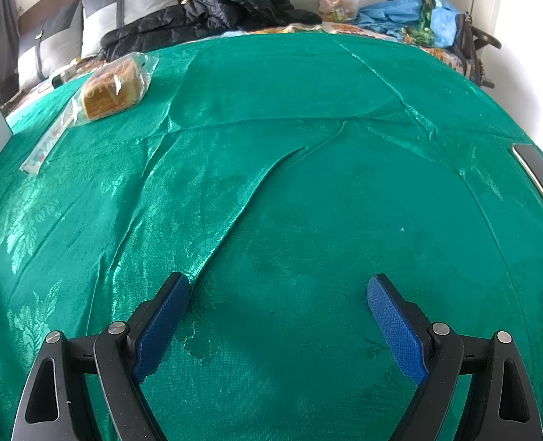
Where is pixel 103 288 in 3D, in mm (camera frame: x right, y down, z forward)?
(-97, 40, 117)

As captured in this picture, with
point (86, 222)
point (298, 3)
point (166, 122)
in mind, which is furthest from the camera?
point (298, 3)

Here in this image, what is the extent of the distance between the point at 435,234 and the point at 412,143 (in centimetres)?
9.0

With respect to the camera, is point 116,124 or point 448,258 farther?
point 116,124

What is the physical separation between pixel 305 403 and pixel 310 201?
0.110 meters

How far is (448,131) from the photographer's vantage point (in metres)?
0.191

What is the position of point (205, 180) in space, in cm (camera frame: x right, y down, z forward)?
(-4.4, -2.6, 16.0)

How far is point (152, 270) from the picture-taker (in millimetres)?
124

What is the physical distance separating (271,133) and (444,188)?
0.140 meters

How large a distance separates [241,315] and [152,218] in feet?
0.271

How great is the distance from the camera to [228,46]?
347 millimetres

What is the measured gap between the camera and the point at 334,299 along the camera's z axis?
0.114 meters

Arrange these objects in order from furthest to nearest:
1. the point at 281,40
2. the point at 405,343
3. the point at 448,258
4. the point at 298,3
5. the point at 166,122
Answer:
the point at 298,3, the point at 281,40, the point at 166,122, the point at 448,258, the point at 405,343

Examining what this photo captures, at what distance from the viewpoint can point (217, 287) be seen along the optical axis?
4.70 inches

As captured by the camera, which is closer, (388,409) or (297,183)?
(388,409)

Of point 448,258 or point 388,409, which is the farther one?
point 448,258

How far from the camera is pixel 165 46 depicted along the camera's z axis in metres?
0.636

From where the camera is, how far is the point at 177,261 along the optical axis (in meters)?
0.127

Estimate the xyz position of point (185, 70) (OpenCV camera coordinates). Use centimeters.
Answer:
(-12.1, -20.7, 28.7)

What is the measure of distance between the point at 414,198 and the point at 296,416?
144mm

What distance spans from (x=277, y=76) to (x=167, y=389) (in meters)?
0.299

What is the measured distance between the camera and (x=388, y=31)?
72.3 cm

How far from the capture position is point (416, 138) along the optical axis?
7.19 inches
